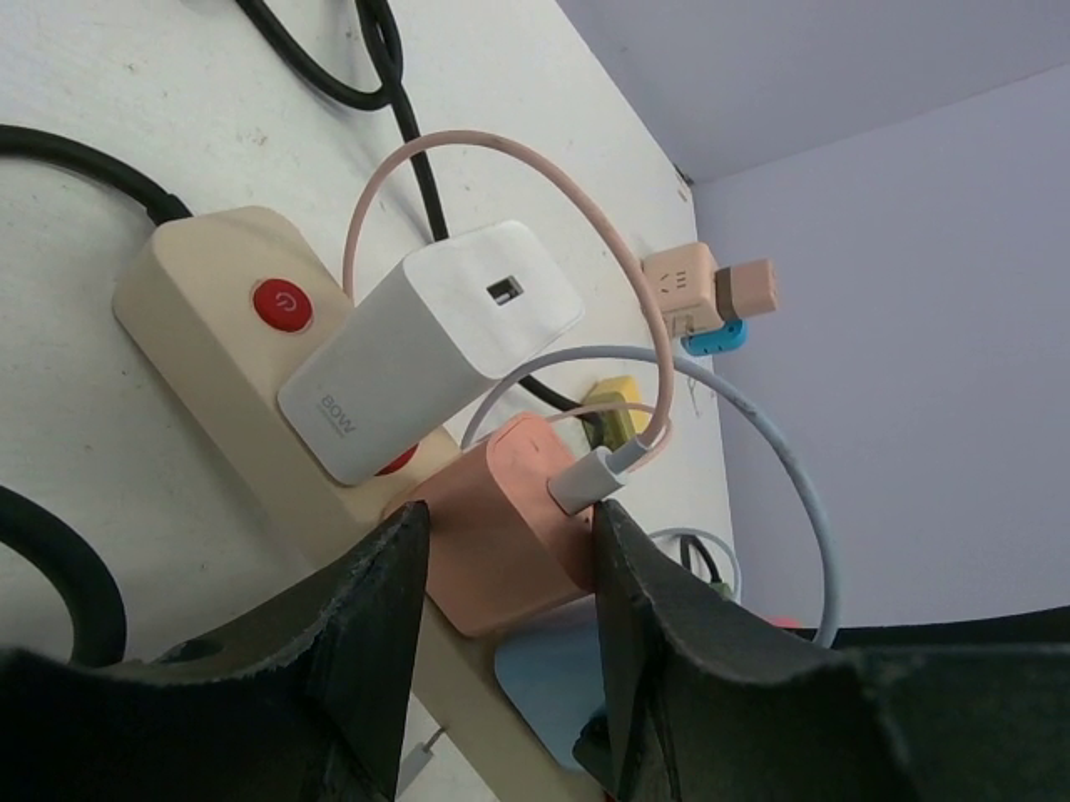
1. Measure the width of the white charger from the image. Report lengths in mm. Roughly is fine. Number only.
29
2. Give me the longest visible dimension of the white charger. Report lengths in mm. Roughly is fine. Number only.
73
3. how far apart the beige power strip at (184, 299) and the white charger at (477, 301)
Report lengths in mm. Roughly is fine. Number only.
76
